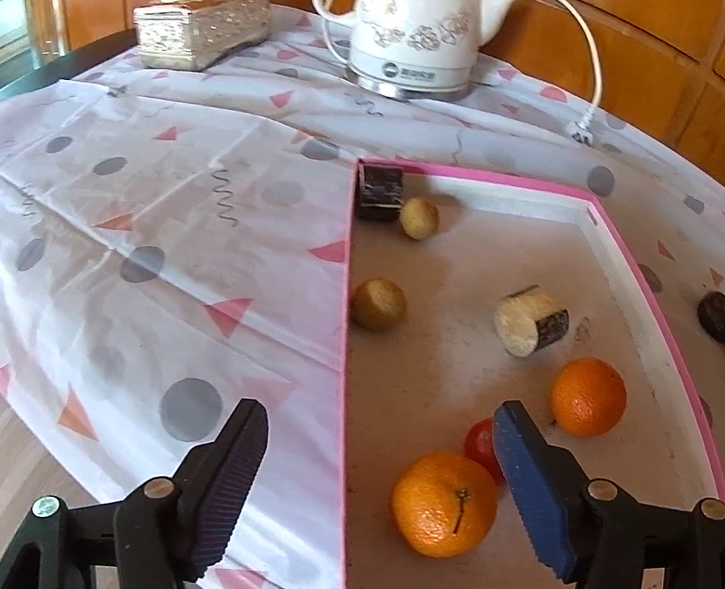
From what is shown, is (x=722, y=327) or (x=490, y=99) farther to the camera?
(x=490, y=99)

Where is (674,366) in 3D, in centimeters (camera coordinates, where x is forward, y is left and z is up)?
(18.2, -17.6, -4.1)

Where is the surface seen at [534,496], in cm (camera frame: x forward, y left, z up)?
(7.8, -3.8, -4.5)

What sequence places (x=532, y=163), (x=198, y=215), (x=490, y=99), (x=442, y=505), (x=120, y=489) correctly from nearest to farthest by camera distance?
1. (x=442, y=505)
2. (x=120, y=489)
3. (x=198, y=215)
4. (x=532, y=163)
5. (x=490, y=99)

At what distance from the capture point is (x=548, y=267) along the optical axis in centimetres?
25.5

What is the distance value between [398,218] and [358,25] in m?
0.281

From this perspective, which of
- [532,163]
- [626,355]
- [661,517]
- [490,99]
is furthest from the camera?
[490,99]

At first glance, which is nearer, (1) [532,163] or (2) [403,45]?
(1) [532,163]

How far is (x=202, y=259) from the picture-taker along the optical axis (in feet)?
0.751

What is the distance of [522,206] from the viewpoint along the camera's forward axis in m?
0.284

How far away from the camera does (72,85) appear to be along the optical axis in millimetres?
402

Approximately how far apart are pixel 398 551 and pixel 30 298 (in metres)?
0.251

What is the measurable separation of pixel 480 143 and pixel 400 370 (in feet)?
0.794

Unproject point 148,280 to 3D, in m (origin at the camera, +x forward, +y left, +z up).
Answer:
(0.215, 0.123, 0.008)

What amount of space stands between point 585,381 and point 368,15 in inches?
15.85

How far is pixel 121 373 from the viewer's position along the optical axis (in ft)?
0.584

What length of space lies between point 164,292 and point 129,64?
1.545 feet

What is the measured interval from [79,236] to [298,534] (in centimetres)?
23.2

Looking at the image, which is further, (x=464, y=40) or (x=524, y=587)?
(x=464, y=40)

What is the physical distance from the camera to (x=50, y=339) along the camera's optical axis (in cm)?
18.7

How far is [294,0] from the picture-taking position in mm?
548

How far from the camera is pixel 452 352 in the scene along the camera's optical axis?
0.204 meters

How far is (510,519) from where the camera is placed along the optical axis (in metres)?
0.150
